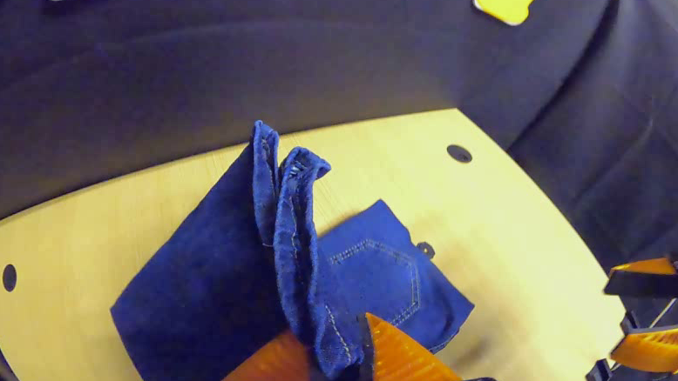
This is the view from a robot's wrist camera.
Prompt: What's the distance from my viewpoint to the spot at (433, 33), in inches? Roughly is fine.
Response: 13in or so.

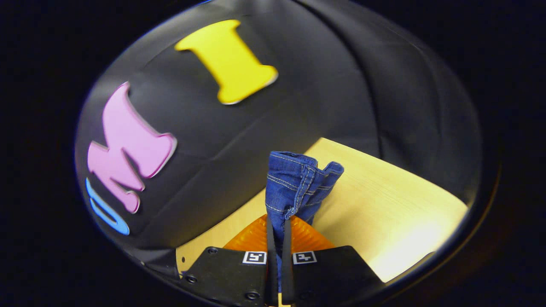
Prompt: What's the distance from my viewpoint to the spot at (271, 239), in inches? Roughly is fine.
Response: 3in or so.

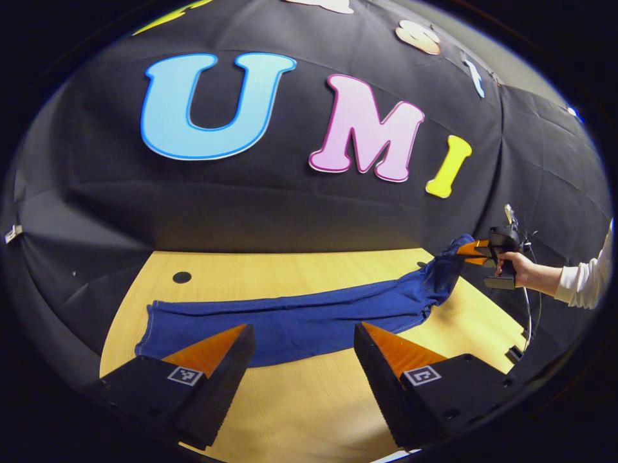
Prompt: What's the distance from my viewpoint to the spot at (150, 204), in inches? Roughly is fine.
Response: 16in or so.

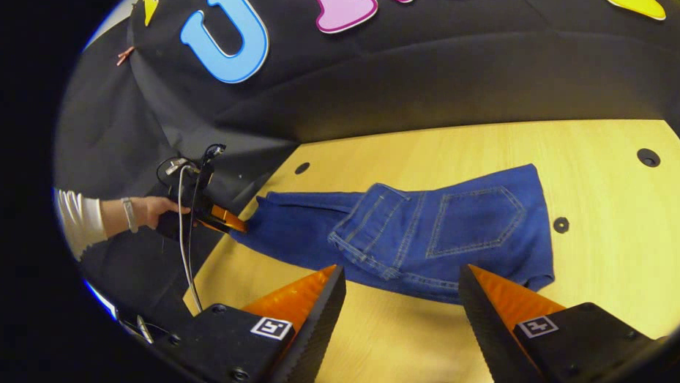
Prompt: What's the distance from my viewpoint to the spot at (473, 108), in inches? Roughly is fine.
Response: 16in or so.

